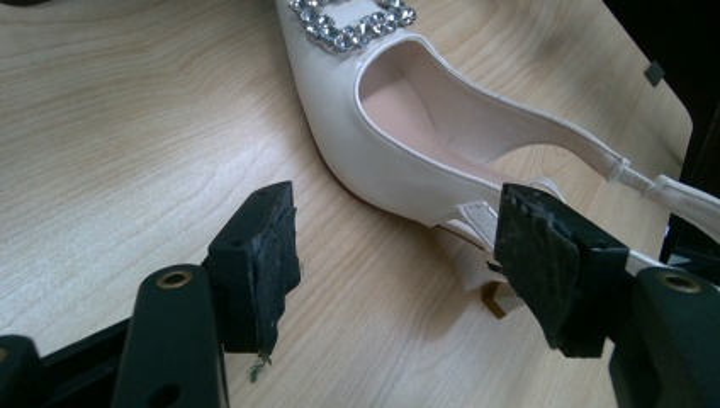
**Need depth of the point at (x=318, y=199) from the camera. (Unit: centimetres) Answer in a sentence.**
Seen from the camera, the point at (x=318, y=199) lies at a depth of 17.8 centimetres.

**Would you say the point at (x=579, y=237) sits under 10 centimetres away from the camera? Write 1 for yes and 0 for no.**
1

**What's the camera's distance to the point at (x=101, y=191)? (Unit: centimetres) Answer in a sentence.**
In this image, the depth of the point at (x=101, y=191) is roughly 13.8 centimetres.

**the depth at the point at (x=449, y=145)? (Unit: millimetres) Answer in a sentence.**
The point at (x=449, y=145) has a depth from the camera of 200 millimetres.

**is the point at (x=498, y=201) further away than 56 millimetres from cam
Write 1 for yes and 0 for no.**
1

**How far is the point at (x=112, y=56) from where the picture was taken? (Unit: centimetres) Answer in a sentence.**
The point at (x=112, y=56) lies at roughly 15.6 centimetres from the camera.

